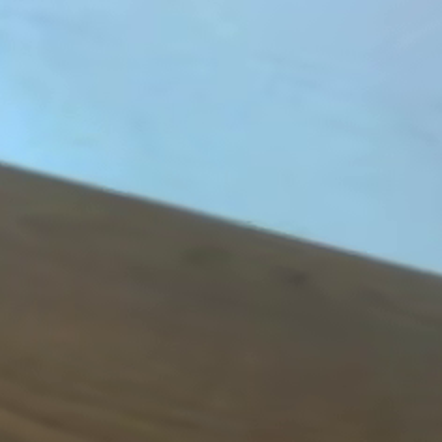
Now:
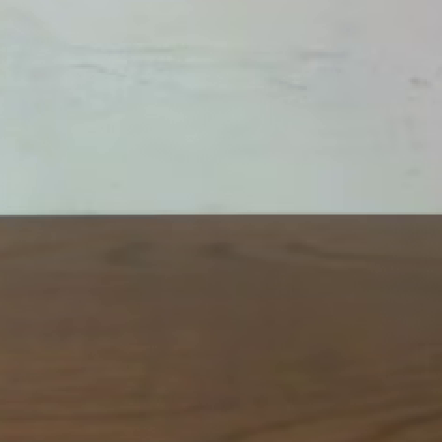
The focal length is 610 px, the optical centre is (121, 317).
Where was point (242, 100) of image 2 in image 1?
[362, 136]
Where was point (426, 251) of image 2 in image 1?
out of view
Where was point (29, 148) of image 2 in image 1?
[139, 129]
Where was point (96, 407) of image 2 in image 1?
[150, 407]
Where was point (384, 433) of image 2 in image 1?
out of view
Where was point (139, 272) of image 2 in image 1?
[215, 280]
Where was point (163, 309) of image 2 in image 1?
[232, 325]
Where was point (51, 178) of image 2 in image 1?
[152, 163]
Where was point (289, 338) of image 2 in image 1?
[348, 387]
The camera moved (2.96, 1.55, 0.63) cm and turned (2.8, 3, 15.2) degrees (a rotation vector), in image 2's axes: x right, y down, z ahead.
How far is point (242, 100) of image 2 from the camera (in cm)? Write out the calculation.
Match in image 1: (362, 136)
Lens distortion: small
Without the rotation = (362, 136) rotated by (-2.8, -3, -15.2) degrees = (273, 120)
Shift in x = 273 − 242 = 31 px
Pixels from centre = 273 − 121 = 152 px
Depth = (focal length × move right − pixels from centre × move ahead) / shift = (610 × 2.96 − 152 × 0.63) / 31 = (1805.6 − 95.76) / 31 = 1709.84 / 31 = 55.2 cm
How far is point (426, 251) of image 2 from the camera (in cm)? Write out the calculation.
Match in image 1: out of view, so can't triangulate
Estimated depth ≈ 54.8 cm
